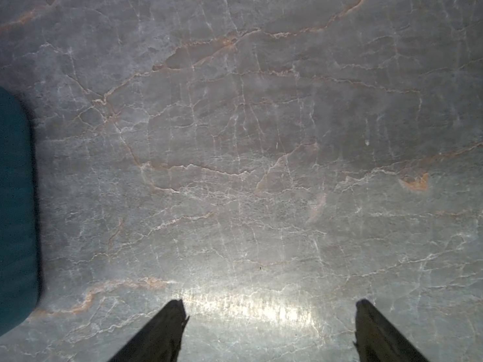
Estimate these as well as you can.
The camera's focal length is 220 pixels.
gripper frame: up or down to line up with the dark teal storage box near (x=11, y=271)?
Shift down.

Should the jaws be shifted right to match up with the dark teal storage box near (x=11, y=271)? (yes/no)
No

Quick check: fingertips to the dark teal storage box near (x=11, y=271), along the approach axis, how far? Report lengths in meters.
Something like 0.080 m.

